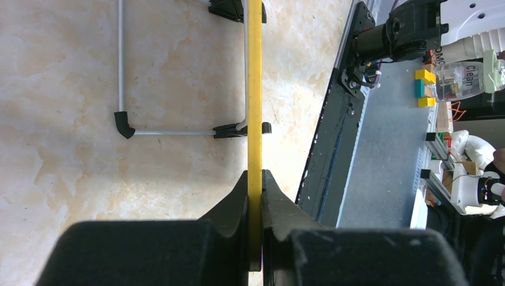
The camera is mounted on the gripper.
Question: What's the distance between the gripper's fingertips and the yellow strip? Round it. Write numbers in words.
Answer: Five centimetres

